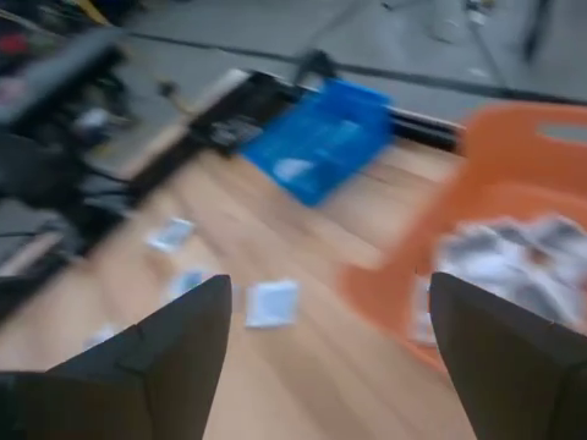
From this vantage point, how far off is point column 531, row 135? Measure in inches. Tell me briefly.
In camera coordinates, point column 531, row 135 has a depth of 11.8 in.
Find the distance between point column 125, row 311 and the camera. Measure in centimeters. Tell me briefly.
Seen from the camera, point column 125, row 311 lies at a depth of 48.5 cm.
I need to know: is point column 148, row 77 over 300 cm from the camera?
yes
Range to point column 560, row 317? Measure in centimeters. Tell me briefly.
The range from the camera to point column 560, row 317 is 25.1 cm.
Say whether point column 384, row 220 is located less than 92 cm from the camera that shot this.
yes
